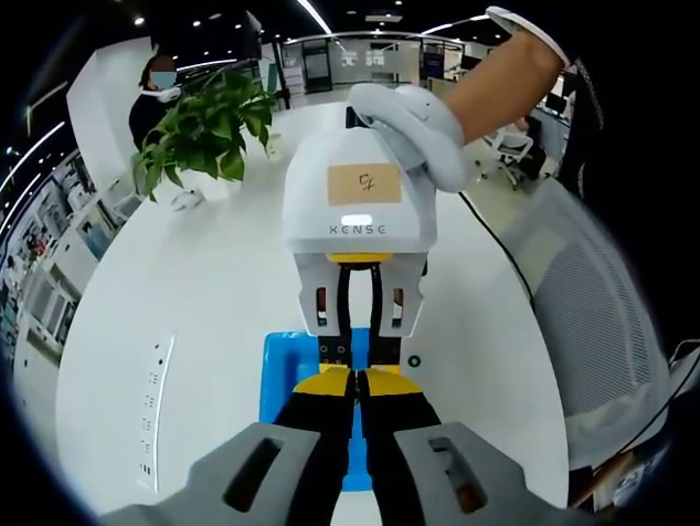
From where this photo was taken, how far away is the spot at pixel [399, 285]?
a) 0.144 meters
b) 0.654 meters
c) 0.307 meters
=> a)
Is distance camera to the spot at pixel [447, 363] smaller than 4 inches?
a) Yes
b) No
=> b)
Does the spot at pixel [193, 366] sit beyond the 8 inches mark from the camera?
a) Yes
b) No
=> a)
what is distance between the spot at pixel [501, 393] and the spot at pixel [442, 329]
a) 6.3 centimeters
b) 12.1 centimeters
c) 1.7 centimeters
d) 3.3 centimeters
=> b)
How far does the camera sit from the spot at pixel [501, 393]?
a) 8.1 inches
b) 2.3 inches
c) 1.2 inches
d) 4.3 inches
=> a)
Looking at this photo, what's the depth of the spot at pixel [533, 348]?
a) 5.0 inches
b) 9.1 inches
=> b)
